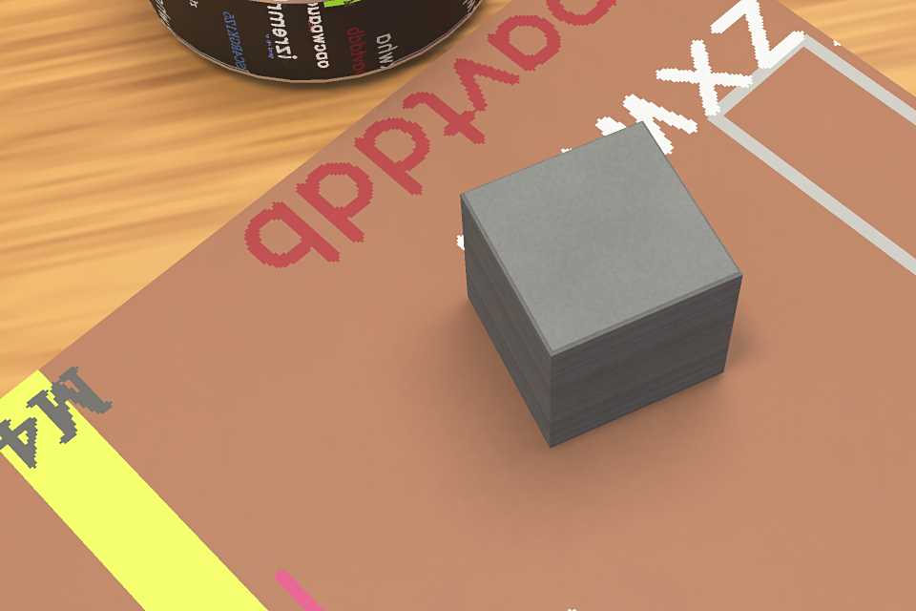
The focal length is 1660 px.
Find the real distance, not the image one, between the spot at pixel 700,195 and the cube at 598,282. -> about 63 millimetres
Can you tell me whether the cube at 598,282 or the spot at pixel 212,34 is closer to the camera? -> the cube at 598,282
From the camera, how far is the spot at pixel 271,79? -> about 364 millimetres
